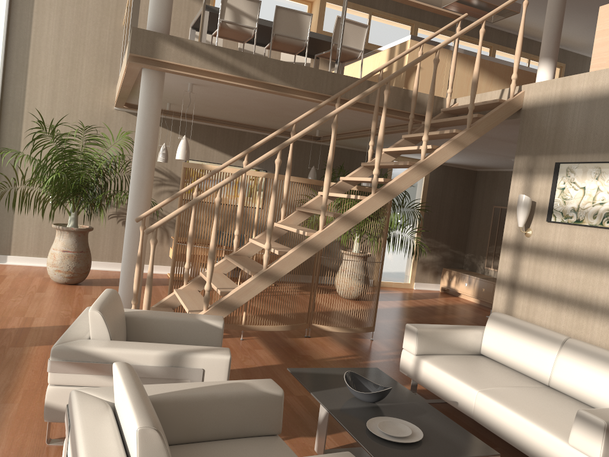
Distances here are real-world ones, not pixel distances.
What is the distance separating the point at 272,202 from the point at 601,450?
8.33 ft

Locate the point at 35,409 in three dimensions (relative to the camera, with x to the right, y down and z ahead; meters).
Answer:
(-1.60, 1.08, 3.15)

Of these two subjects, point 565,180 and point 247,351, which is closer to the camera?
point 565,180

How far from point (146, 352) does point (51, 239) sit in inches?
222

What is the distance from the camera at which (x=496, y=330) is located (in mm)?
4105

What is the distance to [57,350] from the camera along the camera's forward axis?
261cm

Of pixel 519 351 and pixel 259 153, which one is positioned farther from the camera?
pixel 259 153

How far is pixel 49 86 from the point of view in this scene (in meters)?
7.36

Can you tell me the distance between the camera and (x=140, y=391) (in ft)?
5.86

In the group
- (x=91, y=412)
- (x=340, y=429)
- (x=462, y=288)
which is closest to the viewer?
(x=91, y=412)

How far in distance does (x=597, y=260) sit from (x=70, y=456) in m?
3.65

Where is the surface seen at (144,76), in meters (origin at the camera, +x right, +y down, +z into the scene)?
(-1.42, -1.35, 4.69)

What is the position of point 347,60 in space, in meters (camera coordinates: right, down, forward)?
(0.51, -2.02, 6.33)

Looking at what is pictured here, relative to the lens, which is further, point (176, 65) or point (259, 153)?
point (259, 153)

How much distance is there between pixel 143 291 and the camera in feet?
22.1

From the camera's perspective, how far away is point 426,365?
3.85 metres

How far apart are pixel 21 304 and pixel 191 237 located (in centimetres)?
213

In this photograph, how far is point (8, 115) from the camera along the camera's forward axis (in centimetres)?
720

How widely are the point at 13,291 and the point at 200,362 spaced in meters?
4.13

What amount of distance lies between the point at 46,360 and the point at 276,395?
2405 millimetres

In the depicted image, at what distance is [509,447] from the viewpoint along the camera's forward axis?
136 inches

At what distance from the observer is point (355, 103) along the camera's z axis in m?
5.35

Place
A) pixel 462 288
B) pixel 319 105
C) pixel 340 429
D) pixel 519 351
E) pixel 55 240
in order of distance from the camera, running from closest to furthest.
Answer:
pixel 340 429, pixel 519 351, pixel 319 105, pixel 55 240, pixel 462 288
